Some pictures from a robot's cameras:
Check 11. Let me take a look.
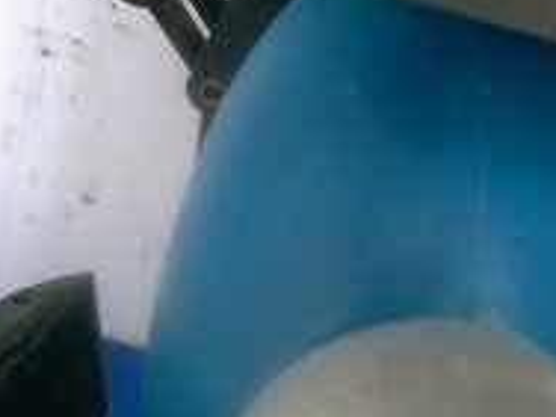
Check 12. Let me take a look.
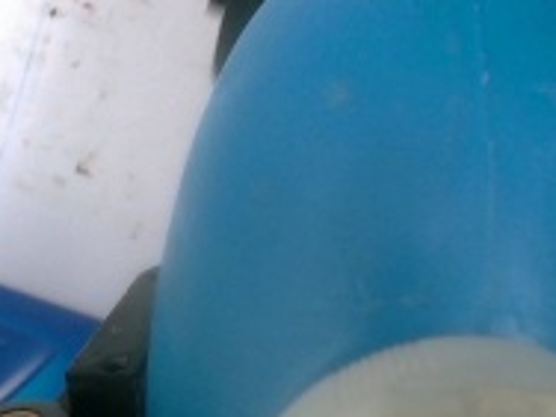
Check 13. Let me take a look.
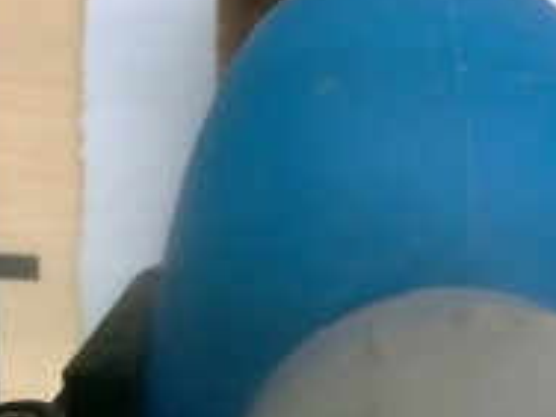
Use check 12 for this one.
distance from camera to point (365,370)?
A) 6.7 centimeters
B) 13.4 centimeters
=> A)
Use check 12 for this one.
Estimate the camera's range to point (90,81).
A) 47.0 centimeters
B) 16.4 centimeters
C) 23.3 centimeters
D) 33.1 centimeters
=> D)
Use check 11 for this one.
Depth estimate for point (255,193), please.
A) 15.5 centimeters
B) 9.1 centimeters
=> B)
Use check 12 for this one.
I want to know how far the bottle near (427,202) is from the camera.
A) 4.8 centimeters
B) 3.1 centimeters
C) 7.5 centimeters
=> C)
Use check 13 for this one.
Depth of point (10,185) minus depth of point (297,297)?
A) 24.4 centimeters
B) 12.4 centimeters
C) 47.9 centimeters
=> C)
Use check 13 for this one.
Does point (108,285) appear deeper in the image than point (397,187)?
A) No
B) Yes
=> B)
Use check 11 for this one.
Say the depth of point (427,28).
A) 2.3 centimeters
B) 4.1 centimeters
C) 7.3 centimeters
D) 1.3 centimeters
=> C)
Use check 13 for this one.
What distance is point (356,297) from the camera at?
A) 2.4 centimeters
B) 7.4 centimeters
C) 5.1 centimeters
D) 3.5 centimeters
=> B)
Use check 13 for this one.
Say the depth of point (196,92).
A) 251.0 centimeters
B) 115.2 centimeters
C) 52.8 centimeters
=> C)
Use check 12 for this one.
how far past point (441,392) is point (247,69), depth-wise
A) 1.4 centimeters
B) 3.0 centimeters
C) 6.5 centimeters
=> B)
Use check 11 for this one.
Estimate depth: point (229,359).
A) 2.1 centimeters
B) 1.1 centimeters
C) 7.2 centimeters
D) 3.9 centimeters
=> C)
